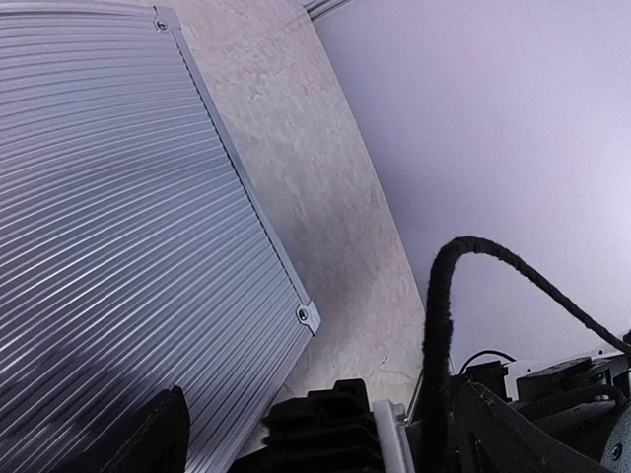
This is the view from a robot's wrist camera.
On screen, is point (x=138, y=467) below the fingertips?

yes

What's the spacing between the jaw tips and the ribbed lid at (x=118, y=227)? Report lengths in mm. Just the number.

90

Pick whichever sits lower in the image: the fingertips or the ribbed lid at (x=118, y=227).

the fingertips

